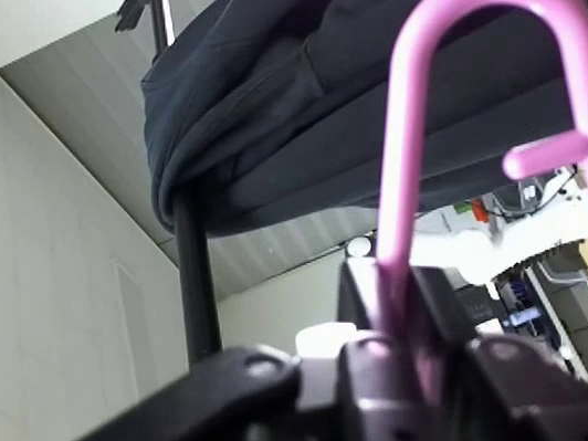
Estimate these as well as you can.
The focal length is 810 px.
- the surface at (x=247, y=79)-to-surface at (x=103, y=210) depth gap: 354 centimetres.
